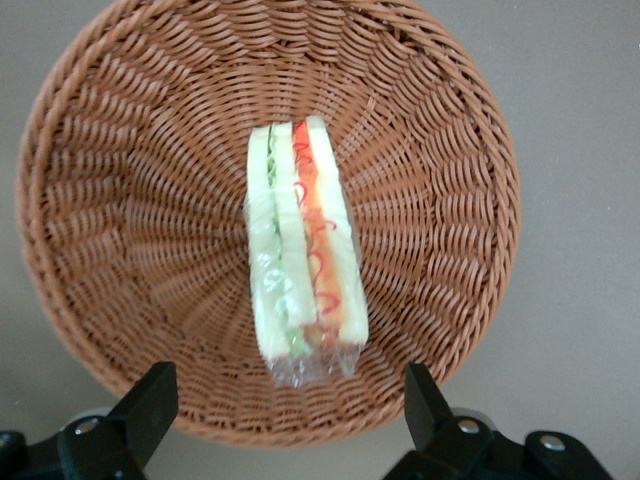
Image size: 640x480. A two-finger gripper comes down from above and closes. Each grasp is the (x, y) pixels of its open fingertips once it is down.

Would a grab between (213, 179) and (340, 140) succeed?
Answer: No

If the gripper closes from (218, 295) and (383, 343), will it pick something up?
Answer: Yes

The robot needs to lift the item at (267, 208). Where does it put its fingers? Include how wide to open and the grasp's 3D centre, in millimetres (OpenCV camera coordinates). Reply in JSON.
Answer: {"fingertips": [[229, 279], [374, 236]], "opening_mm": 73, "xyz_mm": [-10, 6, 188]}

